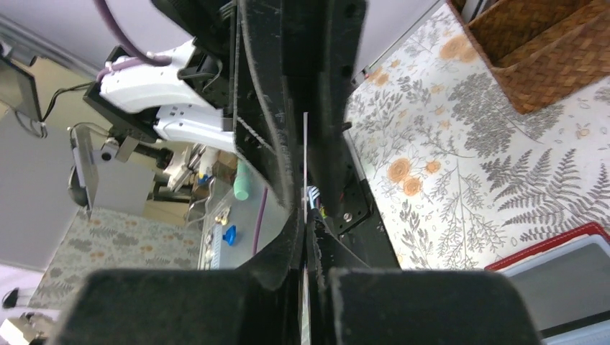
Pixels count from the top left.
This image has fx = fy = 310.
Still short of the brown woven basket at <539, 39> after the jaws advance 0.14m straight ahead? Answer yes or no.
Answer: yes
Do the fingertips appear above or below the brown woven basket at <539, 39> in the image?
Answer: below
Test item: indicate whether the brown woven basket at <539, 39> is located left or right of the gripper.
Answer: right
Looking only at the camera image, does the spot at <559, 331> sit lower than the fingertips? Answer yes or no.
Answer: yes
